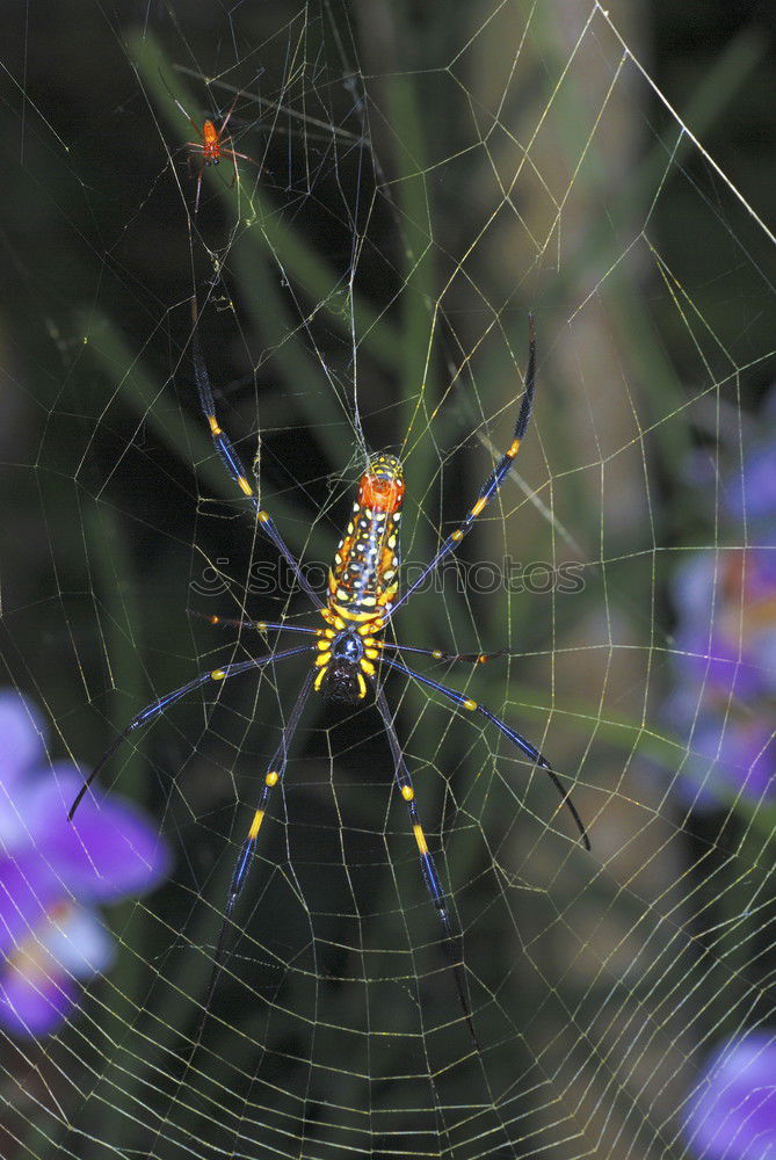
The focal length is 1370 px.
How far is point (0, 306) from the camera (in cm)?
22.4
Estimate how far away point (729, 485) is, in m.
0.23
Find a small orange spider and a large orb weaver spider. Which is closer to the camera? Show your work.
Small orange spider: pixel (214, 146), depth ~ 17.7 cm
Large orb weaver spider: pixel (354, 650), depth ~ 20.7 cm
Comparison: 17.7 < 20.7
Answer: small orange spider
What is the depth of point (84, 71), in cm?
22.6
